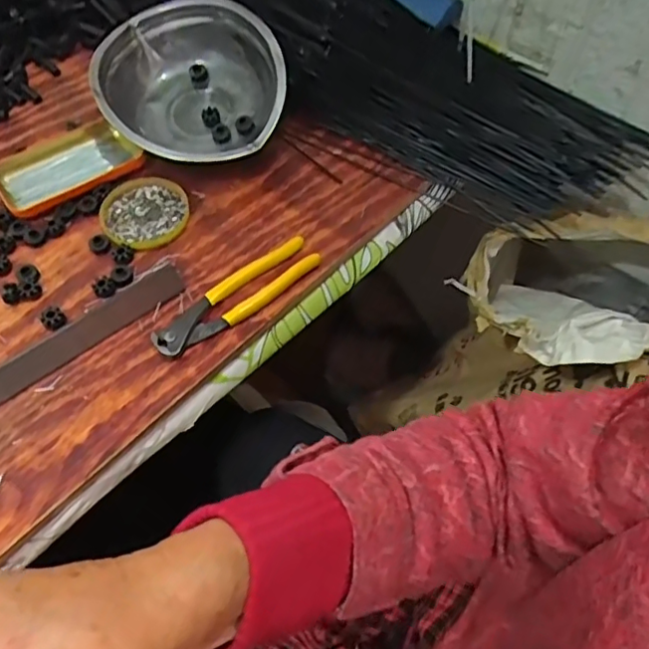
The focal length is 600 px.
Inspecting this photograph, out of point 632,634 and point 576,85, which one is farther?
point 576,85

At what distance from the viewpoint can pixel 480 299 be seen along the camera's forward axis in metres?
0.731

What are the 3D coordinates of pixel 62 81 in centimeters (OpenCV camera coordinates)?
(-31.7, -29.4, 72.1)

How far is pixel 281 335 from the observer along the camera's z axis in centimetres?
55.8

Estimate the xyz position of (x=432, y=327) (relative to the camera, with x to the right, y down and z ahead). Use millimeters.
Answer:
(234, 8, 1295)

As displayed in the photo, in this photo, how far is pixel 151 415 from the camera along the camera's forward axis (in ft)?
1.581

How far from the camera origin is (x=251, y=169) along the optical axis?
0.613m

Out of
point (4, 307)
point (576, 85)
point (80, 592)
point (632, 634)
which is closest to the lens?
point (80, 592)

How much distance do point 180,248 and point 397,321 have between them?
78.6cm

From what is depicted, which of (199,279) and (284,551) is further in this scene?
(199,279)

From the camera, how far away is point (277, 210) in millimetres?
602

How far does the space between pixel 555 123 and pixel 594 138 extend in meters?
0.048

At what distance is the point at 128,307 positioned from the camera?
21.00 inches

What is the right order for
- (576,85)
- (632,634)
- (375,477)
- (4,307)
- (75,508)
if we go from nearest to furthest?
(632,634)
(375,477)
(75,508)
(4,307)
(576,85)

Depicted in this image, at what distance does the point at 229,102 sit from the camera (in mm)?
681

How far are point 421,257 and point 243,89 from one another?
480 millimetres

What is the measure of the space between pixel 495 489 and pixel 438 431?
0.131 ft

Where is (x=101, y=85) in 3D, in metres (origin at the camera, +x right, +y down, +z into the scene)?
(-0.229, -0.245, 0.611)

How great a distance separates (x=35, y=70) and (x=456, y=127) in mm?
510

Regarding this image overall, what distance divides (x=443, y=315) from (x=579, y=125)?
0.581 meters

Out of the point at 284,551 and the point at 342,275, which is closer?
the point at 284,551

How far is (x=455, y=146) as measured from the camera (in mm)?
632

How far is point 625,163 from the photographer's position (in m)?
0.684
